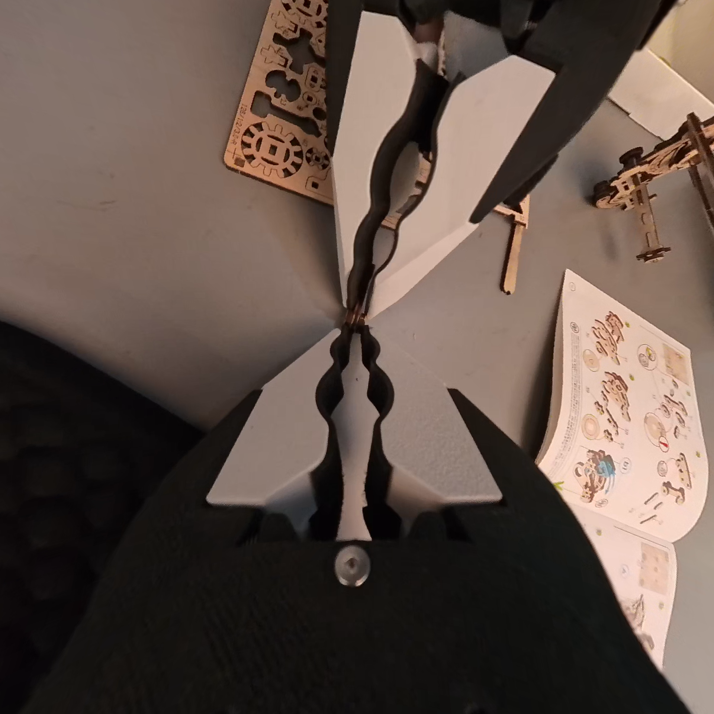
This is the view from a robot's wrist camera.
[request] Say the depth of the open instruction booklet near (618, 405). A rough figure will do.
[reply] about 19 centimeters
[request] Say the depth of the partly built wooden model near (656, 170). A rough figure will do.
[reply] about 21 centimeters
[request] Say the depth of the surface at (647, 587). A rough figure will do.
[reply] about 20 centimeters
[request] Say the depth of the loose wooden stick near (512, 251). A rough figure will do.
[reply] about 20 centimeters
[request] Say the depth of the surface at (6, 428). A rough figure will do.
[reply] about 10 centimeters
